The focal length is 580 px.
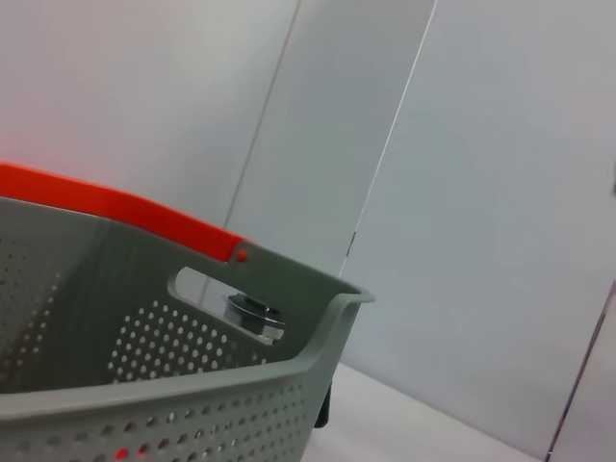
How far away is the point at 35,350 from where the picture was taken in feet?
1.510

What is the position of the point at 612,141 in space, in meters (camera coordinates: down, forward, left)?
(-0.135, 0.848, -0.444)

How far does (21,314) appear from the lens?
445mm

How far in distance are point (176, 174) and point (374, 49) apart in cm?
39.7

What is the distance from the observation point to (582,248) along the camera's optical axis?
853 millimetres

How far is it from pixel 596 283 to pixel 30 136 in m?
0.754

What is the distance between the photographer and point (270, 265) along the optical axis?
42.6 cm

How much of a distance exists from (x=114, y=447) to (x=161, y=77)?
1.252 ft

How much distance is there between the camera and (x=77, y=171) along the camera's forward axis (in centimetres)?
47.6

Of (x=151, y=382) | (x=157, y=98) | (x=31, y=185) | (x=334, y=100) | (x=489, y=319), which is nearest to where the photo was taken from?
(x=151, y=382)

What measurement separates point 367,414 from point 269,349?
0.398m

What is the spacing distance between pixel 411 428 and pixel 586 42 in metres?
0.613

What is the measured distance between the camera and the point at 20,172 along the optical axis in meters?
0.414

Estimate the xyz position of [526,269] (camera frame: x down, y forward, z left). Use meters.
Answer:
(0.052, 0.884, -0.335)

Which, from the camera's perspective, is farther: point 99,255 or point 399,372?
point 399,372

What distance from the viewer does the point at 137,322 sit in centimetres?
47.2

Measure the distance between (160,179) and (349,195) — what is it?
1.344 feet

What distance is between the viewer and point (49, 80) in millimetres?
433

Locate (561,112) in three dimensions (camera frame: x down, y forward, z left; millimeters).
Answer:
(-183, 880, -386)

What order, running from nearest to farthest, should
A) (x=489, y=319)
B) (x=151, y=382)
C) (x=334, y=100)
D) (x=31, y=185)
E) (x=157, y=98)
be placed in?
(x=151, y=382)
(x=31, y=185)
(x=157, y=98)
(x=334, y=100)
(x=489, y=319)

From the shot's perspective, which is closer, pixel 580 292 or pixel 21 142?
pixel 21 142

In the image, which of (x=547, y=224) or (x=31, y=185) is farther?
(x=547, y=224)

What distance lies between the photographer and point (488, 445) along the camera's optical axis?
81.5 centimetres
